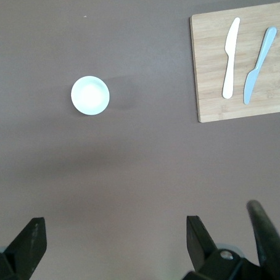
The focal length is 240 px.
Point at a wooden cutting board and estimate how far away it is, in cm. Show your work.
Location: (275, 82)
Edge pixels: (255, 6), (270, 113)
Apparent size = √((270 − 255)² + (113 − 6)²) = 108 px
True size ≈ 23.9 cm
Depth = focal length × true size / apparent size = 240 × 23.9 / 108 = 53.1 cm
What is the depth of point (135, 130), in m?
0.57
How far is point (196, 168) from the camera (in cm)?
59.1
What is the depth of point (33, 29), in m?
0.52
